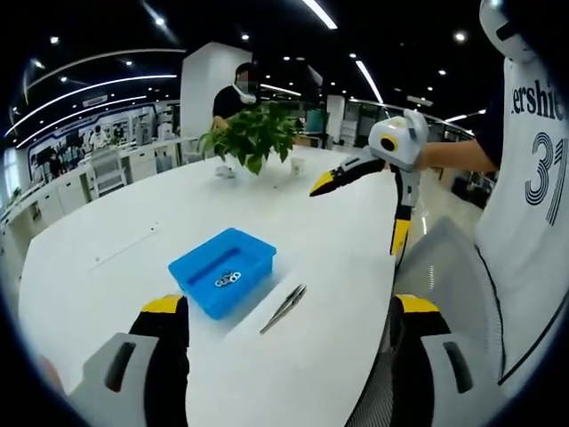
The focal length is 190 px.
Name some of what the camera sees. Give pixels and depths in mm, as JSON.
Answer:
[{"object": "person", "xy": [236, 89], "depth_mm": 1211}, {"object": "tweezers", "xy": [284, 308], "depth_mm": 282}, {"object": "container", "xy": [223, 269], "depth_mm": 344}]

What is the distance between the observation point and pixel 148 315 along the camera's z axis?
2.65 inches

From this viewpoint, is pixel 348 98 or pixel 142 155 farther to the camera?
pixel 348 98

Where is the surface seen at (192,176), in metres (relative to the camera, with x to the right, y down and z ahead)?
(-0.483, -0.190, 0.854)

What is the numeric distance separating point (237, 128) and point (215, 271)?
1.738 ft

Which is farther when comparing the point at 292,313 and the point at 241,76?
the point at 241,76

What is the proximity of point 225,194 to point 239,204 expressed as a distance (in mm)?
105

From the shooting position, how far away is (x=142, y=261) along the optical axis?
325 millimetres

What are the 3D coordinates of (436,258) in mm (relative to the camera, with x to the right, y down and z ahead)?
(285, 85, 268)

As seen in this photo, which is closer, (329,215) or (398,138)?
(398,138)

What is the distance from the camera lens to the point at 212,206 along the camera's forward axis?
57.9 cm

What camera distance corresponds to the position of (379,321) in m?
0.25

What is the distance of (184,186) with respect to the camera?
736 mm

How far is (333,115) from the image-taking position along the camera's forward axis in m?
5.74

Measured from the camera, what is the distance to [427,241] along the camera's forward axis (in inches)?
12.42

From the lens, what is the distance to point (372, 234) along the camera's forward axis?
489 mm

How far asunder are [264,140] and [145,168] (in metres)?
2.37

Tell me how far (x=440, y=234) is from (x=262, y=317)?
14.50 inches
